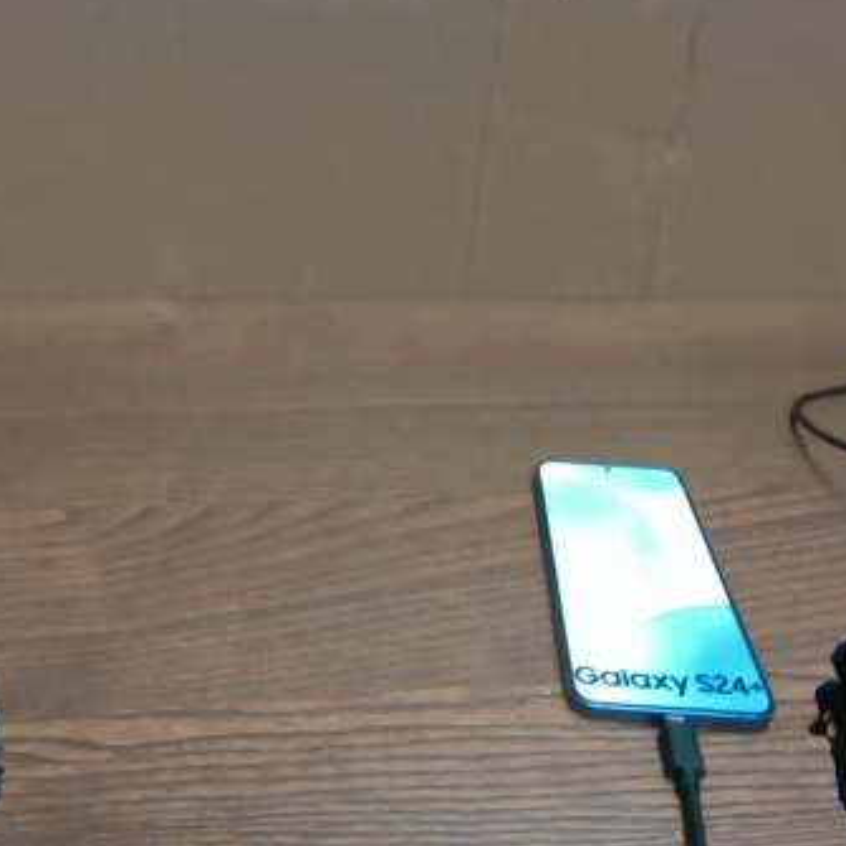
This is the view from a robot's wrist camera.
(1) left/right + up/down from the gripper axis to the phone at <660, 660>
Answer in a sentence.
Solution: It's 4.1 inches to the right and 6.2 inches down.
